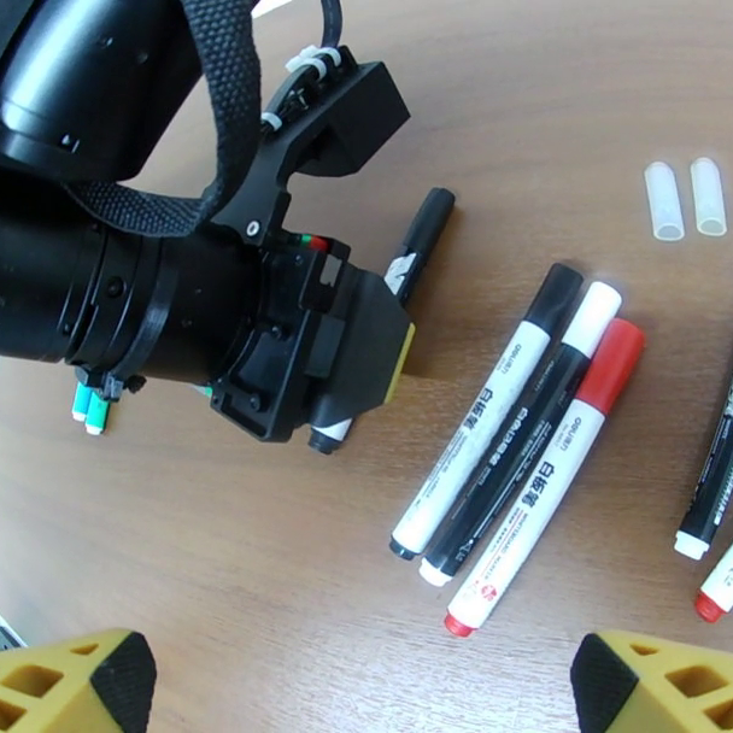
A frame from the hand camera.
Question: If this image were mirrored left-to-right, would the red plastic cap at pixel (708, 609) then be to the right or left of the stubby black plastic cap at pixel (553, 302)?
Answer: Left

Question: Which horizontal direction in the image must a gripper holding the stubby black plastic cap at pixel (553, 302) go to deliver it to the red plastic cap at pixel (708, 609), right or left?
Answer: Right

